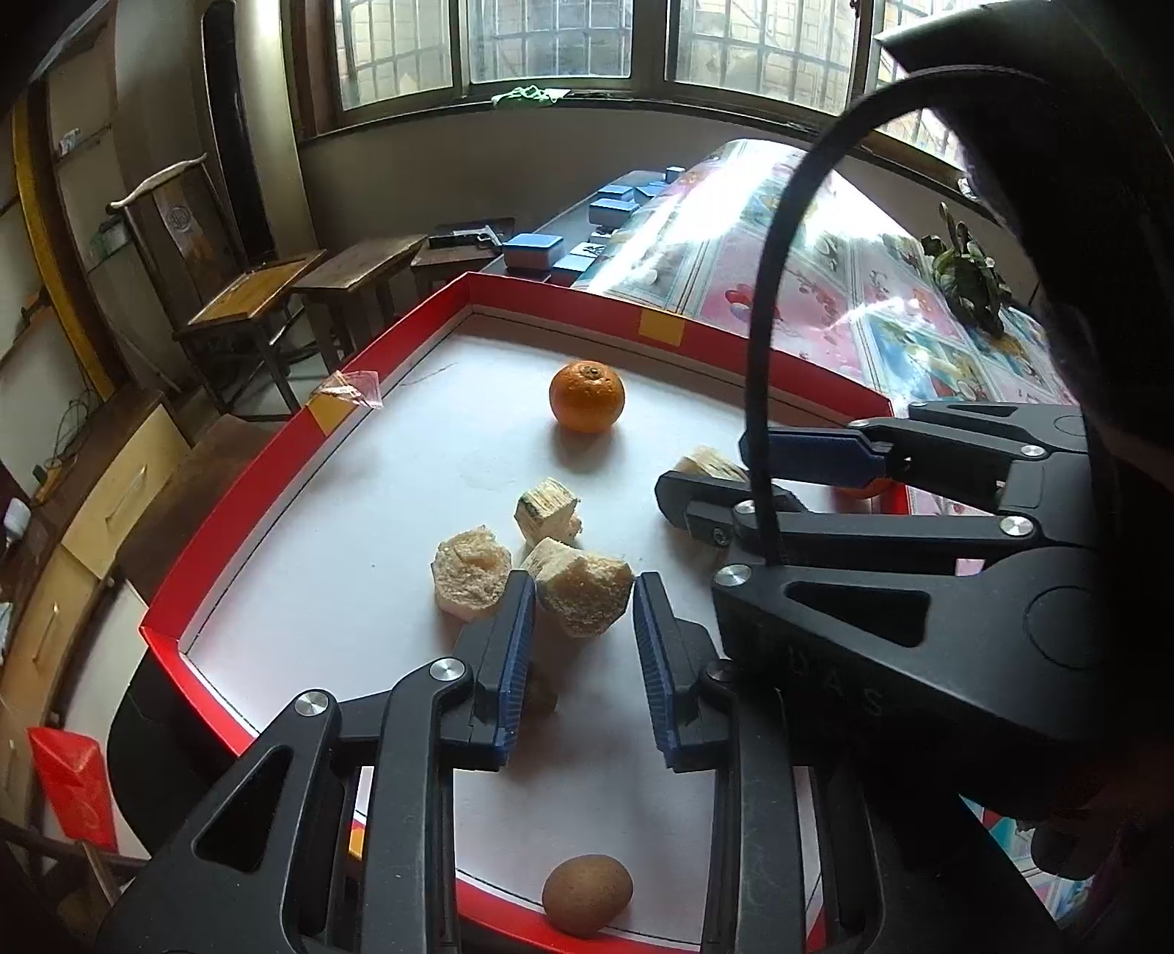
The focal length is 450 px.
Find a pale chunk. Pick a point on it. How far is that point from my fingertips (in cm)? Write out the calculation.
Where the fingertips would meet: at (580, 597), depth ≈ 13.1 cm
Pale chunk: at (582, 593), depth ≈ 11.5 cm
Forward = object depth - fingertip depth = 11.5 - 13.1 = -1.6 cm
Right of the fingertips ≈ 0.1 cm
Down from the fingertips ≈ -0.5 cm
Total distance = √(forward² + right² + down²) = √((-1.6)² + 0.1² + (-0.5)²) = 1.7 cm
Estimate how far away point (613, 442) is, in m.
0.203
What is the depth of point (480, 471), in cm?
19.0
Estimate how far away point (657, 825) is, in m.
0.108
